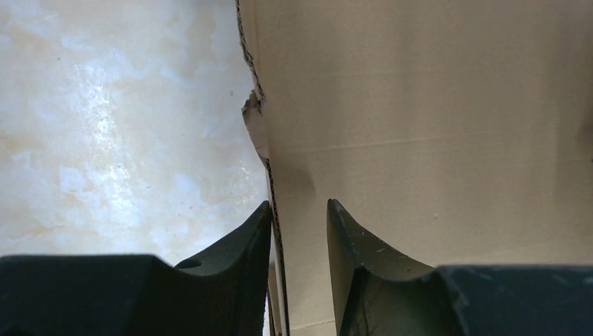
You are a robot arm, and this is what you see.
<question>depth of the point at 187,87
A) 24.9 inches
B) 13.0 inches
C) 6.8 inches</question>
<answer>C</answer>
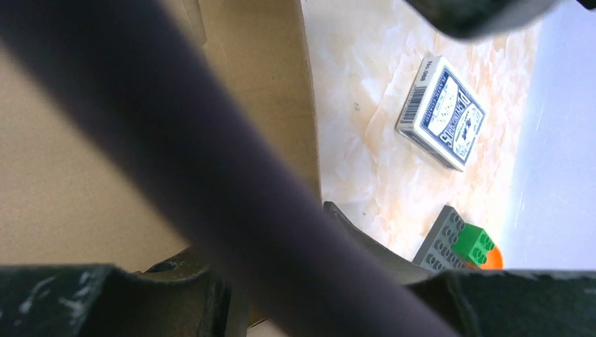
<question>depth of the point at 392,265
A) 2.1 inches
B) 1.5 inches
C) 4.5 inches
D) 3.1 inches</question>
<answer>D</answer>
